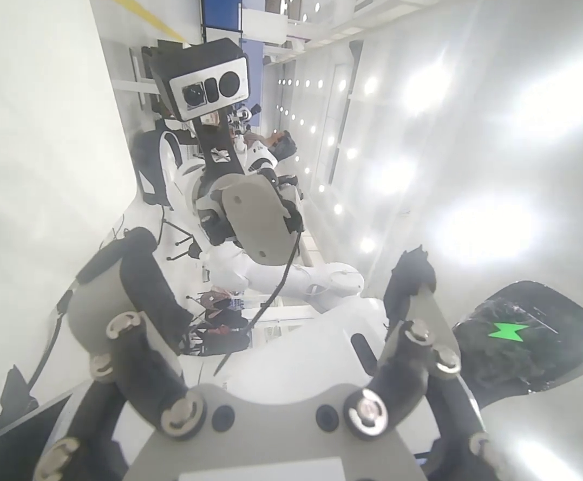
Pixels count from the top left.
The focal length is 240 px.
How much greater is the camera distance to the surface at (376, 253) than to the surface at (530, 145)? Estimated 262 cm.
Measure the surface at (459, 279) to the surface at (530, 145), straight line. Estimated: 136 cm.
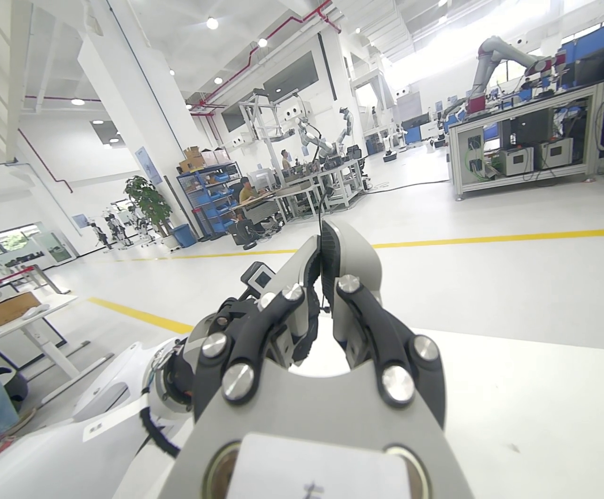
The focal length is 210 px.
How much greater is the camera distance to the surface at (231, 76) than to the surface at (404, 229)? Estimated 374 cm.
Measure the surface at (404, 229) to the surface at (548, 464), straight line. Estimated: 243 cm.
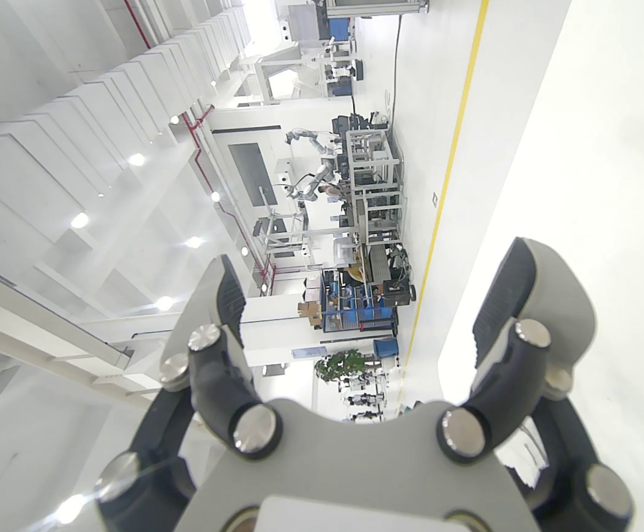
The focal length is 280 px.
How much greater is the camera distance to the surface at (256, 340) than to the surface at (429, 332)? Estimated 276 cm.
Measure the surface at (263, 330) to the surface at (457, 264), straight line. Estimated: 484 cm.
